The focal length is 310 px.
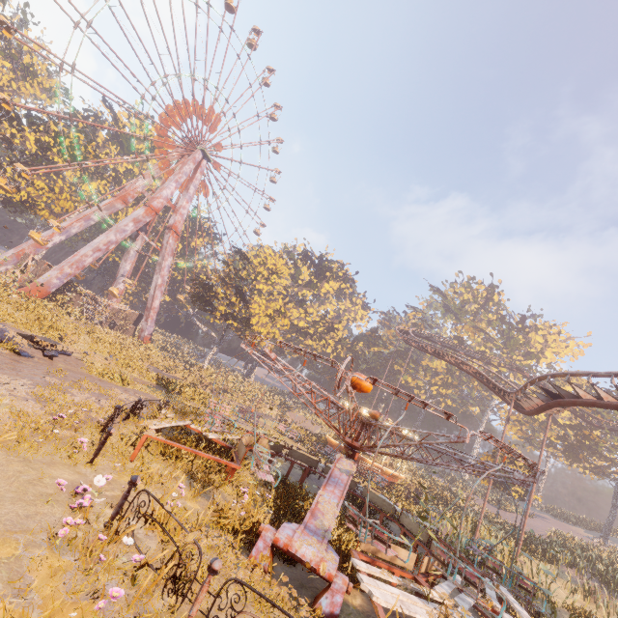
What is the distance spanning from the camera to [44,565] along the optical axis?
361 centimetres

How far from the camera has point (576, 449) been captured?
130 feet

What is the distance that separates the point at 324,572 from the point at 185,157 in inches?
2008

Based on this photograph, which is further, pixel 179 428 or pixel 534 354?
pixel 534 354

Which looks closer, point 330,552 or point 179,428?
point 330,552

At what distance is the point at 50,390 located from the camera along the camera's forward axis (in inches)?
349

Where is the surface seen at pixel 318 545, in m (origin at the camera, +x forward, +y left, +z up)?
(5.83, -0.17, -4.45)

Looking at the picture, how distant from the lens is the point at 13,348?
12.1 m

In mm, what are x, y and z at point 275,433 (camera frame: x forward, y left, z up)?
(24797, 2673, -9957)

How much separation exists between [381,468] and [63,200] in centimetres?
4798

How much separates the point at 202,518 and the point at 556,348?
67.2 m

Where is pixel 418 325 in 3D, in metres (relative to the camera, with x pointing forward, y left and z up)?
(78.06, -27.69, -4.27)

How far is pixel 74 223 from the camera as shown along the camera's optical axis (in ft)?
120

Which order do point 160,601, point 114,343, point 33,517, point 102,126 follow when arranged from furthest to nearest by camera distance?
point 102,126 → point 114,343 → point 33,517 → point 160,601

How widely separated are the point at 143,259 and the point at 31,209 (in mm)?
32100

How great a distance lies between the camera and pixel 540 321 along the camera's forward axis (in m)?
57.2

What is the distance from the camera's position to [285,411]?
4625cm

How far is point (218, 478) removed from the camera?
8992 millimetres

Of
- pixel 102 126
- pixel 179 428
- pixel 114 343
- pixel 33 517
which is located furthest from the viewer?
pixel 102 126

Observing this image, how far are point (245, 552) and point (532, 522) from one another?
44885 millimetres

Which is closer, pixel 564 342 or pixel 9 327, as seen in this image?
pixel 9 327

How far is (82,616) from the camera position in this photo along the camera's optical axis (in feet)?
10.5

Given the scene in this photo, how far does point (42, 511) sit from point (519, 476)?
923 cm
